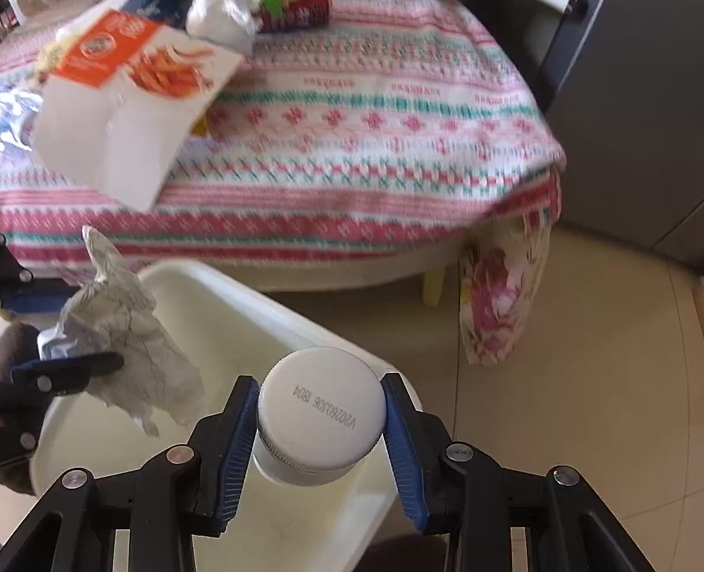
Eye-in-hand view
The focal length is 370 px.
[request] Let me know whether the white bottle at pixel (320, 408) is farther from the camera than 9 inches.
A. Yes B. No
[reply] B
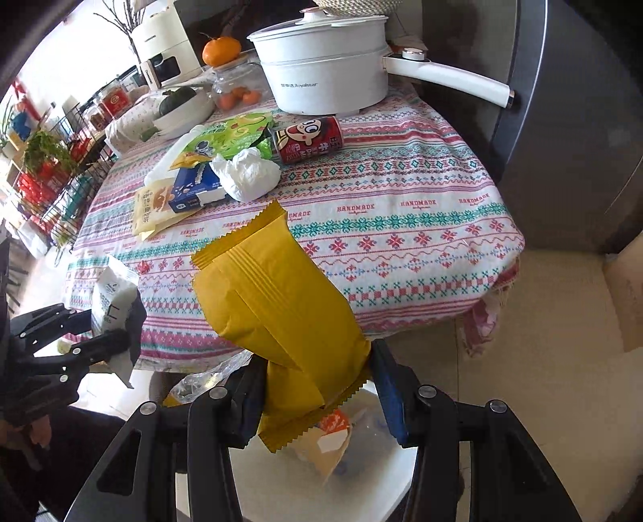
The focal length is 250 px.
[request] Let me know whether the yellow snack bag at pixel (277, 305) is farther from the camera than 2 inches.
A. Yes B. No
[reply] A
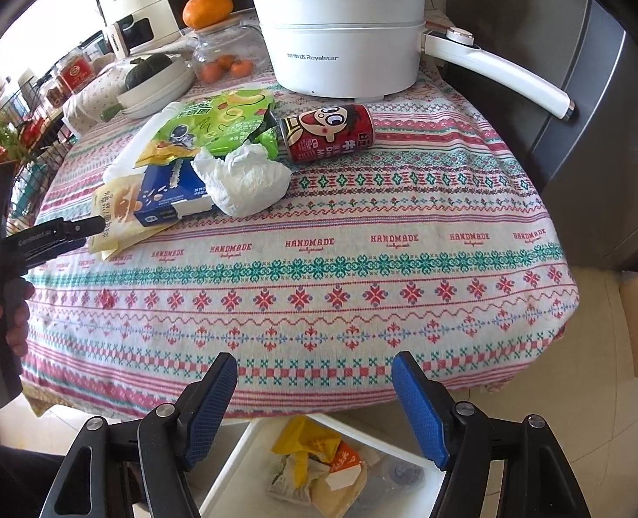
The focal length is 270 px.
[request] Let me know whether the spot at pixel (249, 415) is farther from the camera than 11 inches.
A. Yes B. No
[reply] B
